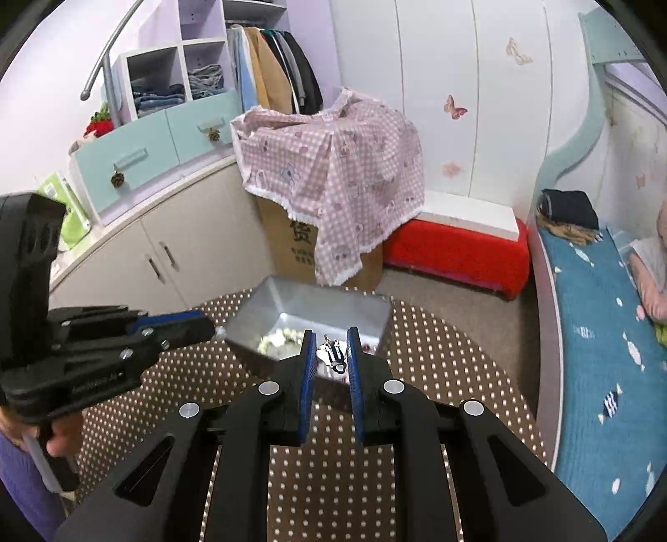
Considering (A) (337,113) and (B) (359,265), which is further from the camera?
(A) (337,113)

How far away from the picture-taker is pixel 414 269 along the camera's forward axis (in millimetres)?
1423

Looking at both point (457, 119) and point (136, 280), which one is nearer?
point (136, 280)

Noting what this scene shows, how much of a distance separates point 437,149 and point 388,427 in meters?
1.454

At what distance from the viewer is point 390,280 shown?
1391 mm

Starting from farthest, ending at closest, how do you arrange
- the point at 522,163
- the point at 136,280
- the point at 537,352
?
the point at 522,163 > the point at 537,352 > the point at 136,280

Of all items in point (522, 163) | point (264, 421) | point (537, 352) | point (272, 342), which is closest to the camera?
point (264, 421)

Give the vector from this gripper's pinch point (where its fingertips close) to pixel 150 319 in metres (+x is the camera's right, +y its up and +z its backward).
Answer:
(-0.119, 0.009, -0.011)

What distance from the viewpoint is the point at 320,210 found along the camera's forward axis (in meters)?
0.801

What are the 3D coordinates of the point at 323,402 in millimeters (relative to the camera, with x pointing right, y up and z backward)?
(-5, -119, -227)

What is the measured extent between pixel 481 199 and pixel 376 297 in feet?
4.437

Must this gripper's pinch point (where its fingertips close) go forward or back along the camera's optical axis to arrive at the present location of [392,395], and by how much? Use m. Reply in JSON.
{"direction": "back", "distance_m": 0.056}

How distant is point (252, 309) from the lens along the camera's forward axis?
26.4 cm

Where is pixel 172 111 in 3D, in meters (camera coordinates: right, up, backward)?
(-0.576, 0.612, -0.674)

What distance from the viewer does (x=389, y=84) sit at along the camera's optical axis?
1.059 meters

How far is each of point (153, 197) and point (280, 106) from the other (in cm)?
70.2

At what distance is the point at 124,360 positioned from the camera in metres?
0.088

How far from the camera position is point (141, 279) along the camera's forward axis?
2.268 feet

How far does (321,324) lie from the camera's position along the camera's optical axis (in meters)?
0.306

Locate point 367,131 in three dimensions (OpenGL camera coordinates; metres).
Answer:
(0.137, 0.520, -0.806)

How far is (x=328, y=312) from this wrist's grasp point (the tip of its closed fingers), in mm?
156

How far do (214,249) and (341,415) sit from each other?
2.951 feet

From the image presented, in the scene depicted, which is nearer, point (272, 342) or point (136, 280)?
point (272, 342)

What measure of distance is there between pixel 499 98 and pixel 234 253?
1.477 metres

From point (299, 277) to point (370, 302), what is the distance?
1.006 m

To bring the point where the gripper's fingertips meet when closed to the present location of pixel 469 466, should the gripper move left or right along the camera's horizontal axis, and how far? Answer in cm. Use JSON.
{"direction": "right", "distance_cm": 3.6}

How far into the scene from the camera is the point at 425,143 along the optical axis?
1194 mm
